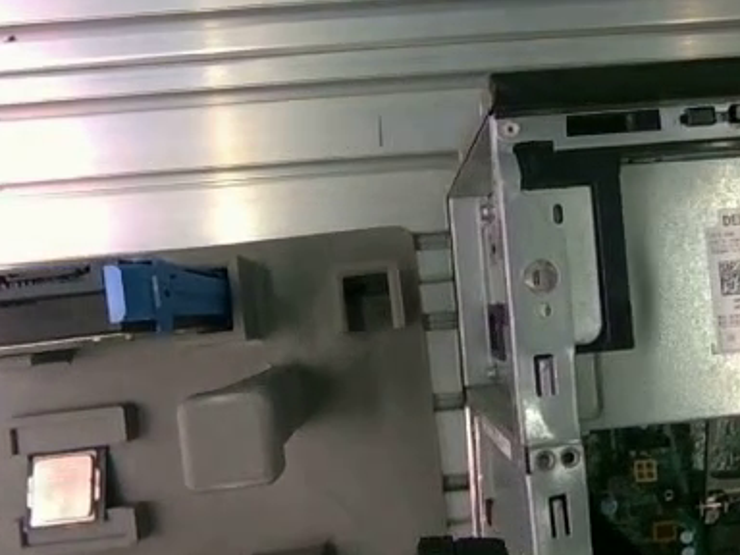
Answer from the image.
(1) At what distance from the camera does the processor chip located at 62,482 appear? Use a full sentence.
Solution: The processor chip located at 62,482 is at a depth of 35.6 centimeters.
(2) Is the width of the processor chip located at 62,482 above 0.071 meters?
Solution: no
